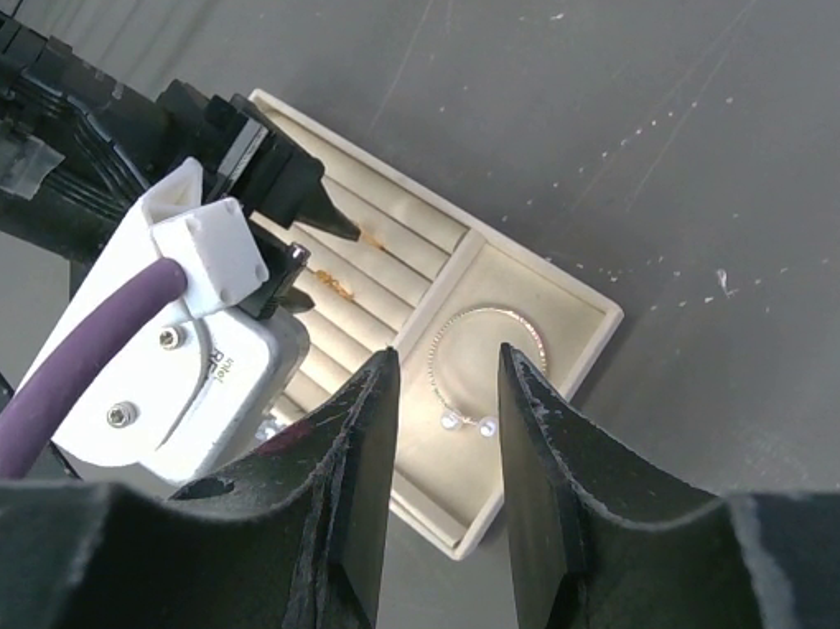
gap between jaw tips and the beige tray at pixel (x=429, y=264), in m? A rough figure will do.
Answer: 0.18
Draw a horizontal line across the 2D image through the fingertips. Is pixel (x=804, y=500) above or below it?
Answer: below
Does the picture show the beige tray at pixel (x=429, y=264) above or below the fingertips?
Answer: above
